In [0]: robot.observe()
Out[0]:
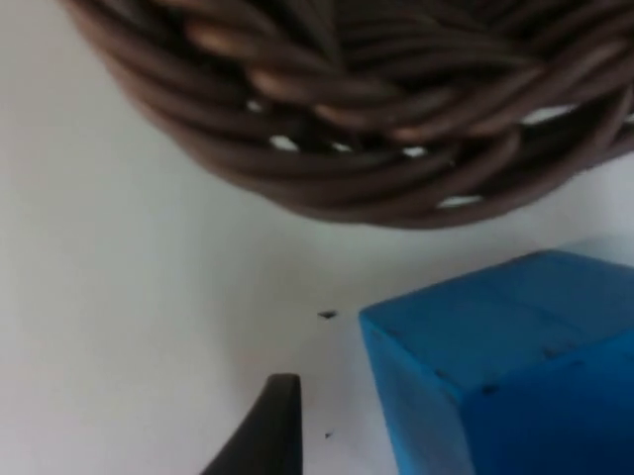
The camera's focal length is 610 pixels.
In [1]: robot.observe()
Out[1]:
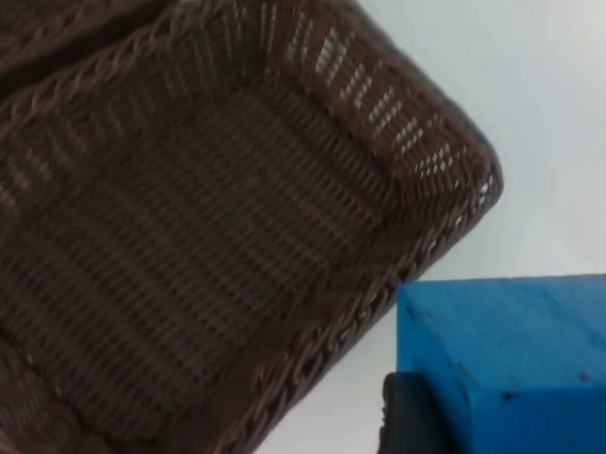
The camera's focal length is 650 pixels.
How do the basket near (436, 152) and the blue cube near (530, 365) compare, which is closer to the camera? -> The blue cube.
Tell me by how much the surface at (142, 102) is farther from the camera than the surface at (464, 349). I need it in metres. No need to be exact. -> 0.26 m.
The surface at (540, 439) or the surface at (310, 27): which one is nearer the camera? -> The surface at (540, 439).
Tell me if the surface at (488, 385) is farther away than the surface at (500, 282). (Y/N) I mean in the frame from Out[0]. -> N.
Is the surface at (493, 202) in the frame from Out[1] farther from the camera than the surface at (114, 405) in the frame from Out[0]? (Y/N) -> Y.
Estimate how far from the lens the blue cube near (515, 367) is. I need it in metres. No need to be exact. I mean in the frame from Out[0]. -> 0.09 m.
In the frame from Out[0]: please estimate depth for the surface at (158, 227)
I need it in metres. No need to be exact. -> 0.12 m.
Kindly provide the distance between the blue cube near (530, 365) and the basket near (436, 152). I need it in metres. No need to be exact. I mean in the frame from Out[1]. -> 0.30 m.
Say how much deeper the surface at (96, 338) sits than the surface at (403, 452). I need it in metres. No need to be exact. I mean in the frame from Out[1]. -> 0.24 m.
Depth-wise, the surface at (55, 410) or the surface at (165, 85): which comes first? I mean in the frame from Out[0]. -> The surface at (165, 85).
